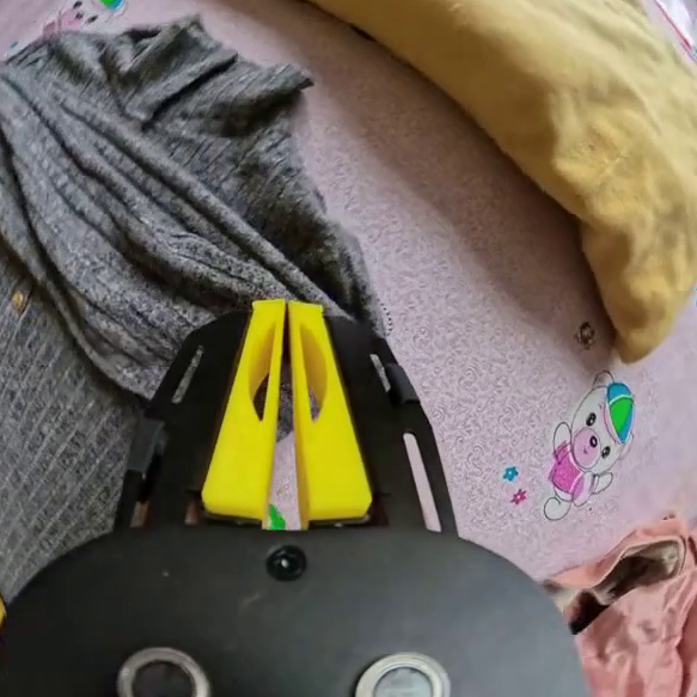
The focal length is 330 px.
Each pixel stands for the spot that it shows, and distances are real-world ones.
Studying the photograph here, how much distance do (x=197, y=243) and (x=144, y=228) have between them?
0.156 feet

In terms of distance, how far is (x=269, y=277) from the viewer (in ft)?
0.779

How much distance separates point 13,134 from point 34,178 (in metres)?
0.073

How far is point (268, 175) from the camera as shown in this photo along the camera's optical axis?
0.224 metres

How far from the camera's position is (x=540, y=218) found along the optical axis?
11.09 inches

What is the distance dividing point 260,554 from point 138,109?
33.4 centimetres

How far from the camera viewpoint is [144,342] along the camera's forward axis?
0.223m

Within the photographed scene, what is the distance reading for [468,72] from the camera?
0.651 feet

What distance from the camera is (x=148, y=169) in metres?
0.212

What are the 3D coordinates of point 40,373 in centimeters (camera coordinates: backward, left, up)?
(-22.9, 28.6, -3.5)

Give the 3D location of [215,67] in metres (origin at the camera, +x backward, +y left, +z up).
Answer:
(-0.208, 0.105, 0.242)

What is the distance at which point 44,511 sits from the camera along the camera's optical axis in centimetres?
24.6

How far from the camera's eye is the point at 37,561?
9.78 inches

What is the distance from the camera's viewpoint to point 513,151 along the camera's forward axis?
0.758 ft

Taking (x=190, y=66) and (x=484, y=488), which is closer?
(x=190, y=66)

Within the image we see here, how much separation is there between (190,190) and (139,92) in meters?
0.126

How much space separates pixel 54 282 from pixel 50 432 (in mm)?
151

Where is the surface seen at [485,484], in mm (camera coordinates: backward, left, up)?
(-305, -135, -131)

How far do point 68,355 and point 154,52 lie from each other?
0.960 ft
